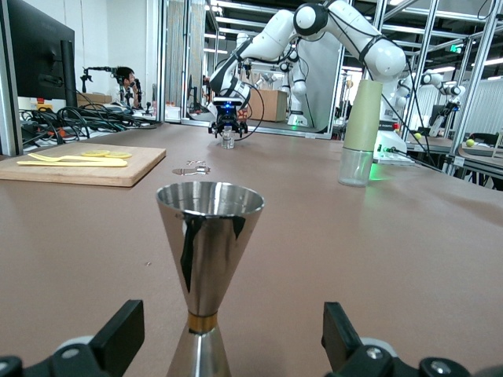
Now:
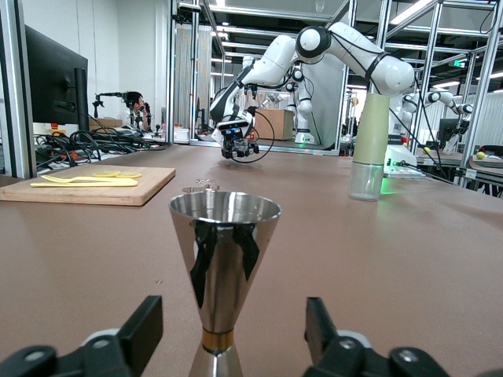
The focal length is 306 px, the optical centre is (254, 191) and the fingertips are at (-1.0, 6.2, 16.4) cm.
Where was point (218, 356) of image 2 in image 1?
[202, 337]
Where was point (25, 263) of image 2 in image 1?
[14, 243]
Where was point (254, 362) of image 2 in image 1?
[237, 341]
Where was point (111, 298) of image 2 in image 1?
[100, 278]
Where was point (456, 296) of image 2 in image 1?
[433, 282]
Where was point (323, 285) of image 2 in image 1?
[309, 270]
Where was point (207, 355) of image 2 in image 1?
[192, 336]
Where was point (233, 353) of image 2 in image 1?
[216, 334]
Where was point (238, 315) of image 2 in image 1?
[222, 299]
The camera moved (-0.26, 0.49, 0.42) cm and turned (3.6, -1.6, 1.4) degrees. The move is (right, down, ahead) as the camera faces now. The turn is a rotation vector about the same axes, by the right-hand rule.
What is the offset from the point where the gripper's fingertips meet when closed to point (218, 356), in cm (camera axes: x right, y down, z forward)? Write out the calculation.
In image 1: (202, 337)
Lens distortion: small
Without the rotation = (202, 337) rotated by (-3.6, 1.6, -1.4) degrees = (213, 362)
Disparity in y = 362 - 356 = 6 px, too small to triangulate
Depth by eye ≈ 14.7 cm
Right of the camera = (x - centre x) * depth / focal length = (218 - 254) * 14.7 / 306 = -1.7 cm
Down from the camera = (y - centre y) * depth / focal length = (356 - 191) * 14.7 / 306 = 7.9 cm
Offset = (right, down, depth) - fingertips = (-1.7, 7.9, 14.7) - (-1.0, 6.2, 16.4) = (-0.7, 1.7, -1.7) cm
Would the fingertips close on that exact spot? maybe
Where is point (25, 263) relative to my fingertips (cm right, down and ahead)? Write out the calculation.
In image 1: (14, 243)
Lens distortion: small
Without the rotation = (14, 243) rotated by (-3.6, 1.6, -1.4) degrees = (26, 267)
Disparity in y = 267 - 263 = 4 px, too small to triangulate
Depth by eye ≈ 30.0 cm
Right of the camera ≈ -22.7 cm
Down from the camera ≈ 7.1 cm
Offset = (right, down, depth) - fingertips = (-22.7, 7.1, 30.0) - (-1.0, 6.2, 16.4) = (-21.7, 0.9, 13.6) cm
Would the fingertips close on that exact spot? no
